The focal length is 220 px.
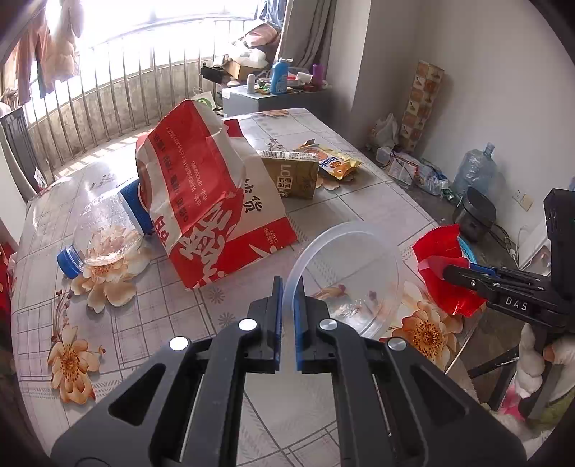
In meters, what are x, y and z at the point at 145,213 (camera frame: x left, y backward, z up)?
(0.139, -0.181, 0.014)

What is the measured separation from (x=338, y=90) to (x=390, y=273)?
1.456m

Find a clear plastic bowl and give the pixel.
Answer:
(352, 273)

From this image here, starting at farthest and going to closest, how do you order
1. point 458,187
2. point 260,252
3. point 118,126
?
point 118,126, point 458,187, point 260,252

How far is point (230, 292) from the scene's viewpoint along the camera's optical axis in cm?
18.0

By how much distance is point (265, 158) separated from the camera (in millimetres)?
231

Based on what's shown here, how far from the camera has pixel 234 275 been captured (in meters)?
0.192

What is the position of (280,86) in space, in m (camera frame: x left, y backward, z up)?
(0.044, -0.921, 0.691)

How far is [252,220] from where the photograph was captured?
0.683 ft

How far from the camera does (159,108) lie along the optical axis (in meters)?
1.687

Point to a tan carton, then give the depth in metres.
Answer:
(293, 172), 0.240 metres

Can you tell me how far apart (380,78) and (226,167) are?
1.503 m

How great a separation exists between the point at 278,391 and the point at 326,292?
9.3cm

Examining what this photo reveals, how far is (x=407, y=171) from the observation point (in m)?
1.199

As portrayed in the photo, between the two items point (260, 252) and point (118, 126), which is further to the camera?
point (118, 126)

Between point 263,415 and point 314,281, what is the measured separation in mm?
123

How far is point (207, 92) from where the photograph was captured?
5.924 feet

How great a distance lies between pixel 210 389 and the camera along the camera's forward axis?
43mm

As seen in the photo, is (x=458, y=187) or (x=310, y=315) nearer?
(x=310, y=315)

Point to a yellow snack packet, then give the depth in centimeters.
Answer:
(338, 163), 32.2 centimeters

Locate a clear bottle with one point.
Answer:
[104, 234]
